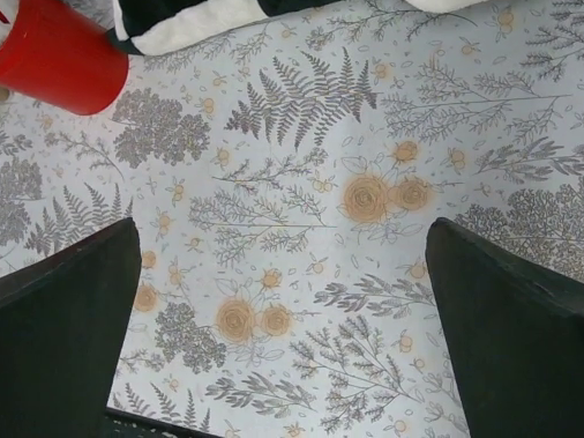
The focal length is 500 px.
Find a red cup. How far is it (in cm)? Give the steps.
Location: (58, 62)
Edges: (24, 93), (74, 10)
Apparent span = √((74 - 24)² + (93 - 10)²) = 97 px
Real span ≈ 9.7 cm
Distance = focal length × real span / apparent span = 500 × 9.7 / 97 = 50.0 cm
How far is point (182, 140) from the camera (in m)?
0.535
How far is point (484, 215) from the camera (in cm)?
42.5
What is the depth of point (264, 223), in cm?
49.0
